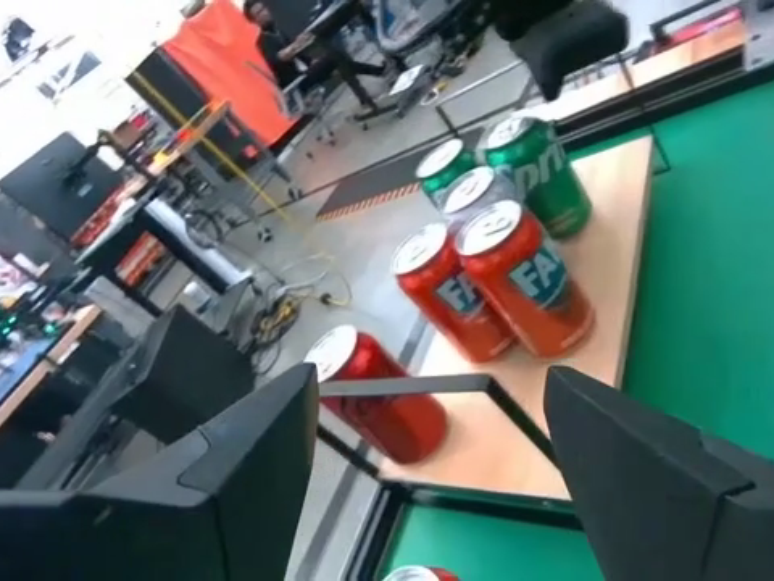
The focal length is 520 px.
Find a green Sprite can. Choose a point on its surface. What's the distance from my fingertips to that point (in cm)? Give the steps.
Where the fingertips would meet: pixel (433, 386), depth ≈ 11.0 cm
Green Sprite can: pixel (521, 146), depth ≈ 45.7 cm
Forward = object depth − fingertip depth = 45.7 − 11.0 = 34.7 cm
Right of the fingertips ≈ 11.0 cm
Down from the fingertips ≈ -15.0 cm
Straight-line distance = √(forward² + right² + down²) = √(34.7² + 11.0² + (-15.0)²) = 39.4 cm
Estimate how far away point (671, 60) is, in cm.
69.1
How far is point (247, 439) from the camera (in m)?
0.071
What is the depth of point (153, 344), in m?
2.410
